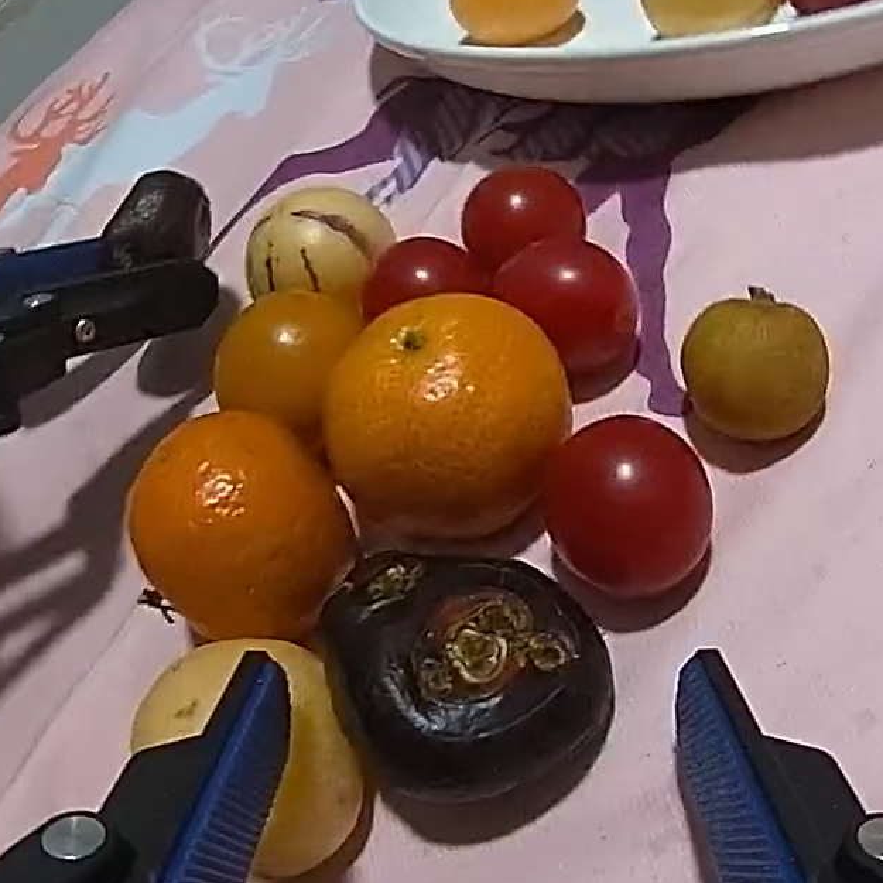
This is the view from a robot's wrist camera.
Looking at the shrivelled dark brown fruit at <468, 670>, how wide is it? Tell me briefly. About 1.6 inches across.
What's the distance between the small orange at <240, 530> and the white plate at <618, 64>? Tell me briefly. Around 5.7 inches, point to point.
